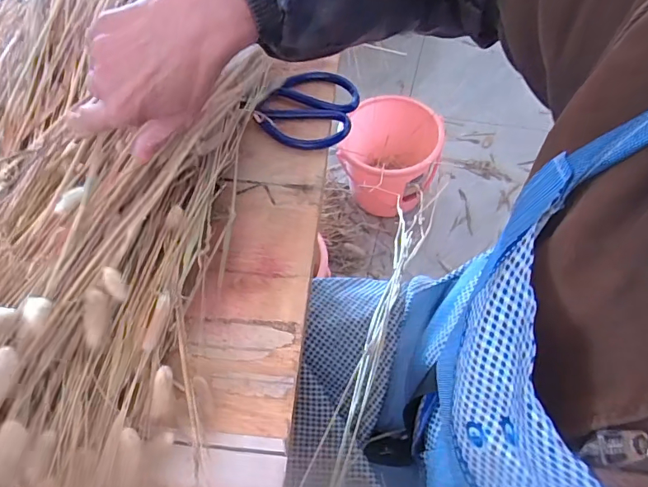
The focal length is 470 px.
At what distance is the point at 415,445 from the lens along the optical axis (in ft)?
1.376

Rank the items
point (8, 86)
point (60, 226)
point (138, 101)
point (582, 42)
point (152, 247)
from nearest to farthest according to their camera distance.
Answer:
point (582, 42)
point (138, 101)
point (60, 226)
point (152, 247)
point (8, 86)

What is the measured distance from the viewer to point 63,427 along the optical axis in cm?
32.0

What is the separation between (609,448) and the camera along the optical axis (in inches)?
6.97

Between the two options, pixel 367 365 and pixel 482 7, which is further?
pixel 367 365

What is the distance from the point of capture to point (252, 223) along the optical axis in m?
0.461

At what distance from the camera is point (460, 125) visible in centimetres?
127.3

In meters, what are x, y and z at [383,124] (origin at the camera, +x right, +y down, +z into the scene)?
(0.141, -0.281, 1.100)

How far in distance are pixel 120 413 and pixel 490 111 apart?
1.192 metres

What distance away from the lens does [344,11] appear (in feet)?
0.957

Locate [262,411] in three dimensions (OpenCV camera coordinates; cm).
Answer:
(-4.8, 13.2, 36.6)

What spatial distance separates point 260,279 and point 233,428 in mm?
129

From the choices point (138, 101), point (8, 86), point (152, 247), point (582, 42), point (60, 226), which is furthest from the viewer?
point (8, 86)

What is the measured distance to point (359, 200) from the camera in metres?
1.083

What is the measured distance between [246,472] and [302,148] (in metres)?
0.313

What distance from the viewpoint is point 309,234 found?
0.449 m

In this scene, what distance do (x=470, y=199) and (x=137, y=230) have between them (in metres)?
0.930

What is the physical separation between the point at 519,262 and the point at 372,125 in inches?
36.71

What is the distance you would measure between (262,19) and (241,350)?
0.252 meters

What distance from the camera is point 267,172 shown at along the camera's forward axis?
49.1 cm

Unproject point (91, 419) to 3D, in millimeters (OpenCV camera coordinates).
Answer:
(-165, 125, 332)

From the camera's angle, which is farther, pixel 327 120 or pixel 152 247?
pixel 327 120

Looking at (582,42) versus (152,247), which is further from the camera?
(152,247)
